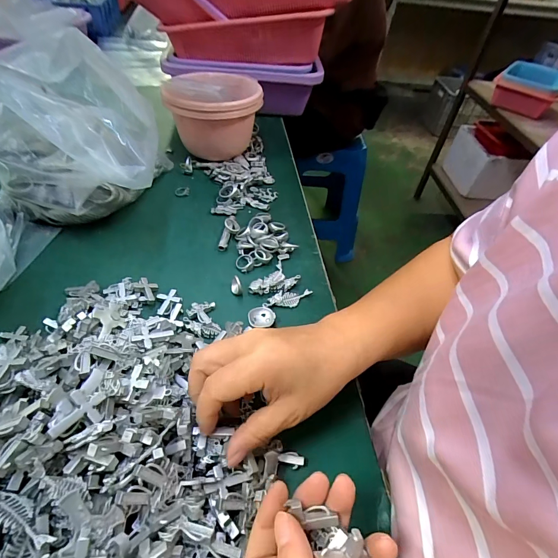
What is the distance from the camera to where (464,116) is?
1912mm

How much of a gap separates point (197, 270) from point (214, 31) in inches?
16.21

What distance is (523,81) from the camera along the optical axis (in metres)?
1.095

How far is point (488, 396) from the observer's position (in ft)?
0.605

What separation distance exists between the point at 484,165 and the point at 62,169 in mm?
1398

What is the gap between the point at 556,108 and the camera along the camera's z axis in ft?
3.499

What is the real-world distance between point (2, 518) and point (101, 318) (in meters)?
0.156

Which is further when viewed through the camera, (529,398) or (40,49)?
(40,49)

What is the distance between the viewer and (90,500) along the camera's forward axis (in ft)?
0.635

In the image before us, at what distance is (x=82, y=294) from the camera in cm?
35.3

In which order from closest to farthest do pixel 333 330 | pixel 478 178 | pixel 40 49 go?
1. pixel 333 330
2. pixel 40 49
3. pixel 478 178

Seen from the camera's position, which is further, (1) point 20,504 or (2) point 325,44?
(2) point 325,44

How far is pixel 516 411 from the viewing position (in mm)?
172

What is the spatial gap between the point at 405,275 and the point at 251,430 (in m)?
0.197

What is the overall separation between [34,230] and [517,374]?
50.4 centimetres

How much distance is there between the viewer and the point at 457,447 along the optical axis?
188 mm

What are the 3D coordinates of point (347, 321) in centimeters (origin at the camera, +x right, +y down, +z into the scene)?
(5.6, 3.4, 27.3)

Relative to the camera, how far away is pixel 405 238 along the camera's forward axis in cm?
160.7

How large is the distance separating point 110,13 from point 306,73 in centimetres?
81.4

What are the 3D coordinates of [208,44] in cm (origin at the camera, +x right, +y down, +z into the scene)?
(-12.0, -39.9, 57.3)

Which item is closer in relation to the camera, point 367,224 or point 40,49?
point 40,49

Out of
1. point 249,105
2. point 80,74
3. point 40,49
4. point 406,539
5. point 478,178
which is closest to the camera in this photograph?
point 406,539

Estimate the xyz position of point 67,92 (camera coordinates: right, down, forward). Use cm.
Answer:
(-25.9, -22.9, 41.2)
